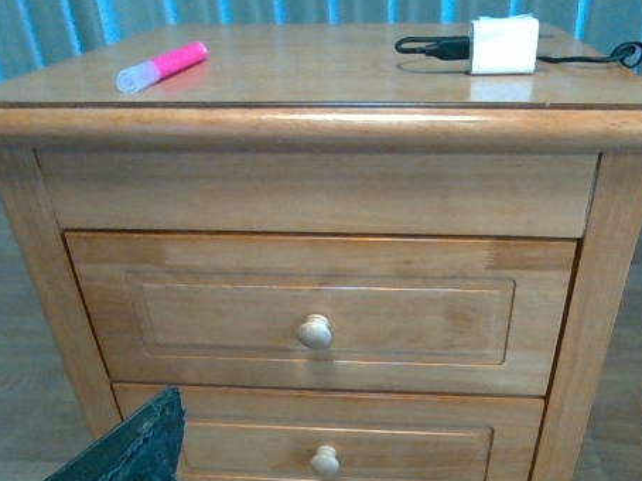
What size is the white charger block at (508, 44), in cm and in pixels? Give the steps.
True size ≈ 4.6 cm
Edges: (471, 44), (536, 44)
Size in pixels = 536 - 471 = 65 px
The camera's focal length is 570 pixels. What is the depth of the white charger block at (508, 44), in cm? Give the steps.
Distance from the camera = focal length · true size / size in pixels = 570 · 4.6 / 65 = 40.3 cm
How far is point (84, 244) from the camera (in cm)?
41.0
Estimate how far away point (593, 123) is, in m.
0.329
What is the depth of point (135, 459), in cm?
8.1
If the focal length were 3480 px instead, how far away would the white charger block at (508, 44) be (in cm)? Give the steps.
Distance from the camera = focal length · true size / size in pixels = 3480 · 4.6 / 65 = 246.3 cm
